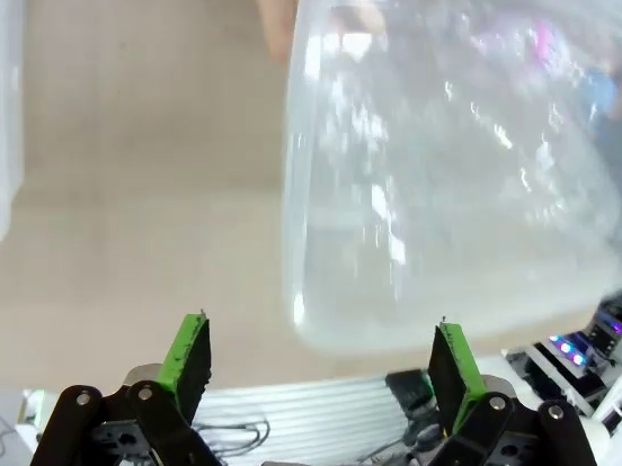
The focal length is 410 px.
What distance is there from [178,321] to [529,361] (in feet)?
8.26

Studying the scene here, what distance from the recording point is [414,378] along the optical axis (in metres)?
0.78

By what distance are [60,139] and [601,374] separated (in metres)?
2.11

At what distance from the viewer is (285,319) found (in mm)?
487

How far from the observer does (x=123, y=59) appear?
1.019 feet

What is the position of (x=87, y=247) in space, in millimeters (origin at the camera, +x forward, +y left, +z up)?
(378, 230, -15)

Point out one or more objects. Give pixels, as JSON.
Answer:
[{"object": "bottle tub", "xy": [470, 155]}]

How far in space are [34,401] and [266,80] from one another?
65.3 centimetres

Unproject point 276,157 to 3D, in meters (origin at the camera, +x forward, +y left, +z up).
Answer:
(0.394, 0.033, 0.074)

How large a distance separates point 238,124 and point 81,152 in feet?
0.50

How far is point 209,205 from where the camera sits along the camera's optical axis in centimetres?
39.7

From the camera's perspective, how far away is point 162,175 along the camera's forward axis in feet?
1.21

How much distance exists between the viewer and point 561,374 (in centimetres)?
170.0

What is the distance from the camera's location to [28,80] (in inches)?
11.43

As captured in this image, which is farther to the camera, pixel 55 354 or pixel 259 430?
pixel 259 430

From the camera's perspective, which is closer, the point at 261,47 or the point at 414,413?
the point at 261,47

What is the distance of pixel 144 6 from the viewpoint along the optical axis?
0.29m
